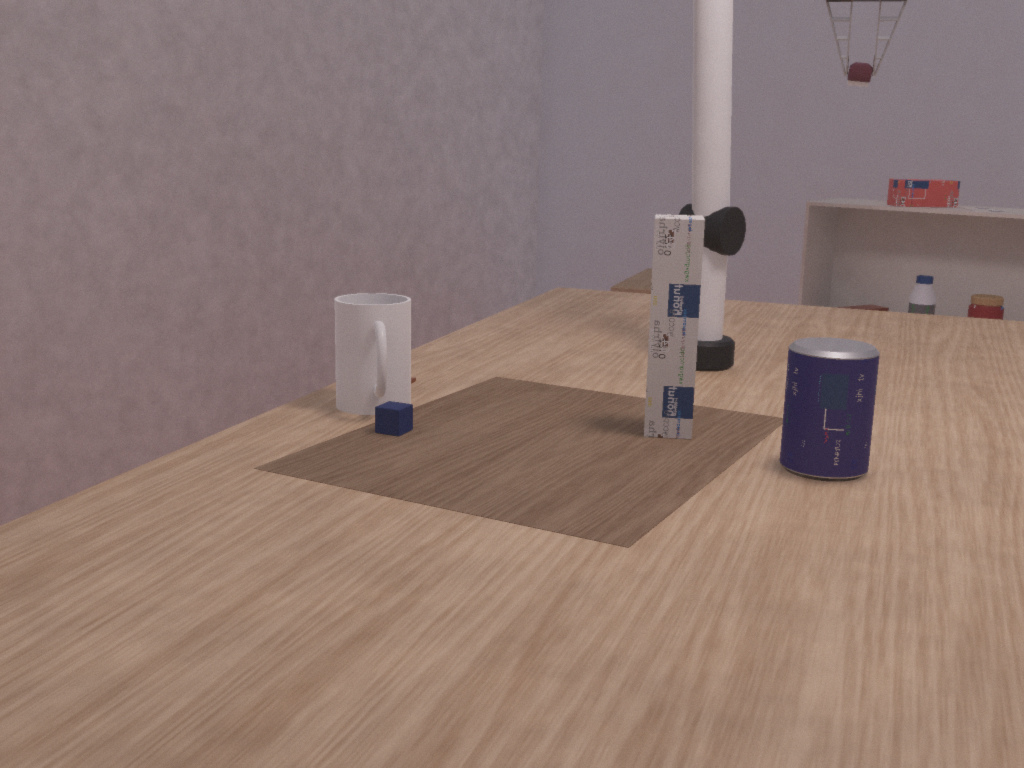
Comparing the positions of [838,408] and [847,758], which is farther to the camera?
[838,408]

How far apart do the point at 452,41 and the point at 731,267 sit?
1.437 m

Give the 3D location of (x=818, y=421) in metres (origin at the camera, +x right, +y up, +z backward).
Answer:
(0.253, -0.031, -0.930)

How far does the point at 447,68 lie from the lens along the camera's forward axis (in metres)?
4.440

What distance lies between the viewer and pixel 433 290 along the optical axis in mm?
4577

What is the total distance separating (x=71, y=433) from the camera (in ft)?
10.838

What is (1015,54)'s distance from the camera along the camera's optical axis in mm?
3859

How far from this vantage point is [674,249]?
3.338 feet

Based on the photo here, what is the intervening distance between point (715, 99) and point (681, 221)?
0.330m

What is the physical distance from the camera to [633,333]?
62.23 inches

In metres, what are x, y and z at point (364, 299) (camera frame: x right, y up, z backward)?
(-0.152, 0.087, -1.163)

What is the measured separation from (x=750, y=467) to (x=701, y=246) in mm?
203

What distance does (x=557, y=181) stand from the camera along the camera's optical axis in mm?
5015

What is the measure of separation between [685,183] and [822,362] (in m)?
3.852

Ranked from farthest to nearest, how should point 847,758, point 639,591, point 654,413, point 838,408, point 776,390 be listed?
point 776,390 > point 654,413 > point 838,408 > point 639,591 > point 847,758

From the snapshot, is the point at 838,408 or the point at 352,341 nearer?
the point at 838,408

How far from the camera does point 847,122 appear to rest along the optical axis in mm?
4229
